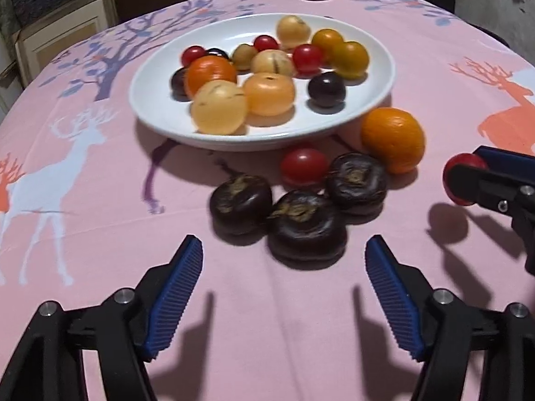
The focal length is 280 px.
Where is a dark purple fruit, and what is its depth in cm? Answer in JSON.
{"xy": [326, 88], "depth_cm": 22.0}
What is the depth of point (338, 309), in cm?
13.5
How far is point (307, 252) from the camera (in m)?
0.144
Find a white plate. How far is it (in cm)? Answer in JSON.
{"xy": [149, 94], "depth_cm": 24.8}
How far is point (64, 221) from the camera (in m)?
0.179
